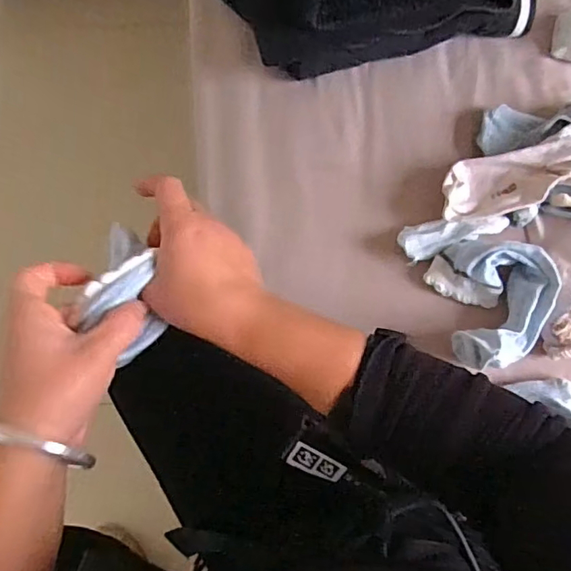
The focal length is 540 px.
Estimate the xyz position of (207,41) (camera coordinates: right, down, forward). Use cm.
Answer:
(-7.8, -26.8, 65.3)

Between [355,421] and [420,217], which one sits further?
[420,217]

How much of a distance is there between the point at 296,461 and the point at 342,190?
30.6cm

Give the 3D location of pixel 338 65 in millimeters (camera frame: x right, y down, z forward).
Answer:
(60, -225, 579)

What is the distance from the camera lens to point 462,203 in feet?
1.684

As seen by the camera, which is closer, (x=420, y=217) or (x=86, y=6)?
(x=420, y=217)

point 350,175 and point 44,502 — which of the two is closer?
point 44,502

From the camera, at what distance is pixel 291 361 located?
0.338 metres

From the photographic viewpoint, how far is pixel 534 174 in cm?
50.3

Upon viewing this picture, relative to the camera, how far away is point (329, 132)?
59.1 centimetres

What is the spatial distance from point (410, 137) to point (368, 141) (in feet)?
0.144

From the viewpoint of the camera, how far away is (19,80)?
151.3 centimetres

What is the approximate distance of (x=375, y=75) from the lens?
587 mm

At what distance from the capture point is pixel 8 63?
1491 millimetres

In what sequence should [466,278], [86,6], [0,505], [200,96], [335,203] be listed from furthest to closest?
[86,6], [200,96], [335,203], [466,278], [0,505]

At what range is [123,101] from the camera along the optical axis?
156.7cm

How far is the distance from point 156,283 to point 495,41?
0.453 meters

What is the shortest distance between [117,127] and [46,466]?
1.393 metres

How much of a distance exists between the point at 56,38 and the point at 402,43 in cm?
119.1

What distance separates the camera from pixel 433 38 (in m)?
0.561

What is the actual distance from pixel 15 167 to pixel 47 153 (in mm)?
84

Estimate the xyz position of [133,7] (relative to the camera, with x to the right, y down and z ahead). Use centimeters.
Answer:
(-34.8, -66.8, 146.8)

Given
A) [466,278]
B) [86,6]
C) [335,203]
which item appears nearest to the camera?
[466,278]
